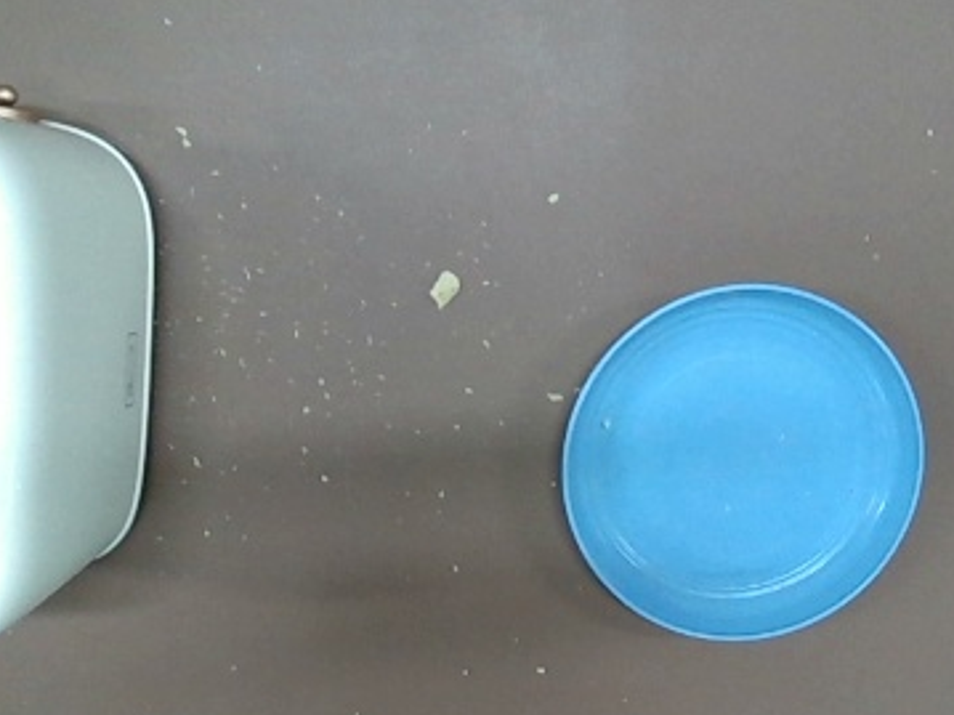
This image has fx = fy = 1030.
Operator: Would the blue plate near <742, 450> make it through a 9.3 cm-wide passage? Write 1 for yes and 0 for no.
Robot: 0
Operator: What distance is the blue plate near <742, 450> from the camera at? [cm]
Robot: I'd say 57 cm.
